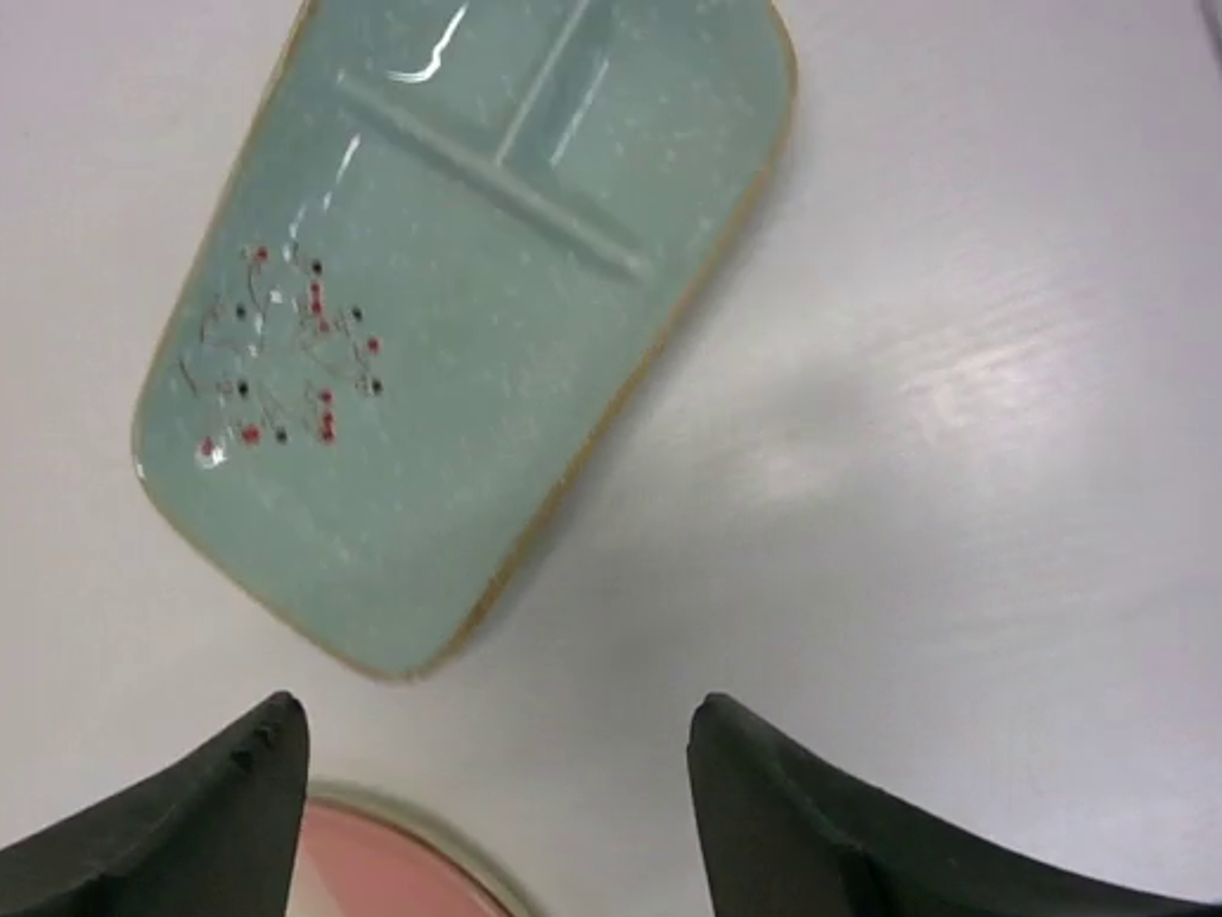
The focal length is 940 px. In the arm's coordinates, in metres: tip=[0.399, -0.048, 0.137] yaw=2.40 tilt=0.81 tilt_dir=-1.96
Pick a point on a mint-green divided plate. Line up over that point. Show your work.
Mint-green divided plate: pixel (484, 195)
Where the gripper would land: (665, 604)
Offset right in the picture ~ -0.051 m
Offset up in the picture ~ 0.123 m
Picture right, in the arm's axes = (cos(yaw), sin(yaw)) = (cos(2.40), sin(2.40)) = (-0.737, 0.675)
Picture up, in the arm's axes = (-sin(yaw), cos(yaw)) = (-0.675, -0.737)
Move = offset right * picture right + offset up * picture up = -0.051 * (-0.737, 0.675) + 0.123 * (-0.675, -0.737) = (-0.045, -0.125) m
Target = tip + move = (0.399, -0.048) + (-0.045, -0.125) = (0.354, -0.173) m
Distance to move = sqrt((-0.045)**2 + (-0.125)**2) = 0.133 m
Already lined up (within 0.02 m)? 0.133 >= 0.02, so no
